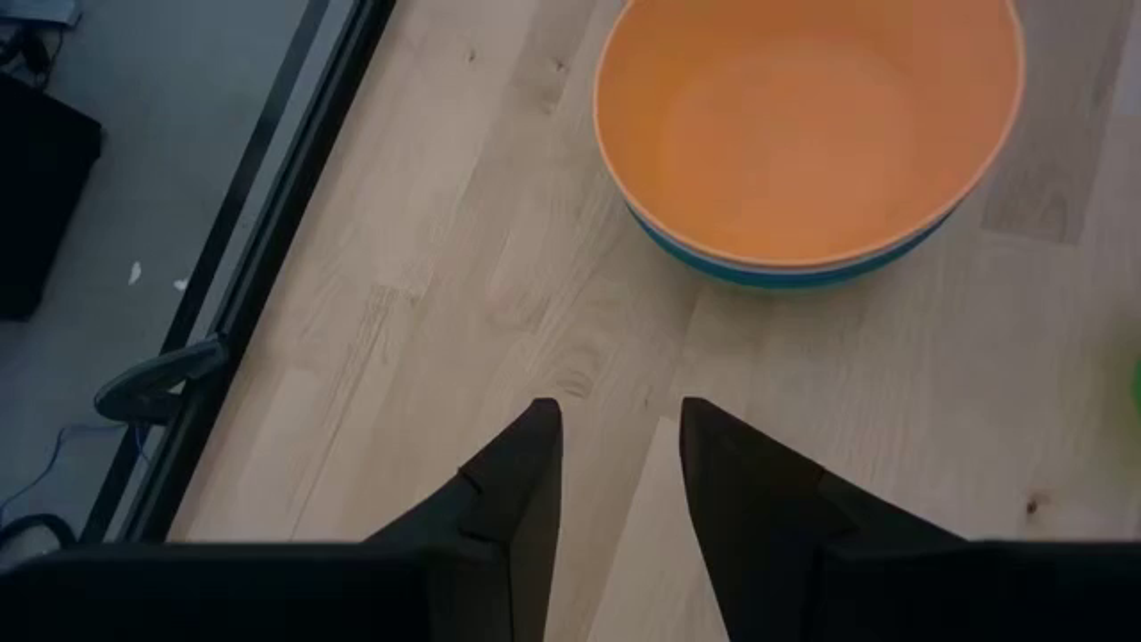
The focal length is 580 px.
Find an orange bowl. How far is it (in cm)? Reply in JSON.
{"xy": [812, 123], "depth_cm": 27.6}
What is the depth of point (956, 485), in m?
0.281
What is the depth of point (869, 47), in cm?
26.3
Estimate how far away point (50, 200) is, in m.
1.573
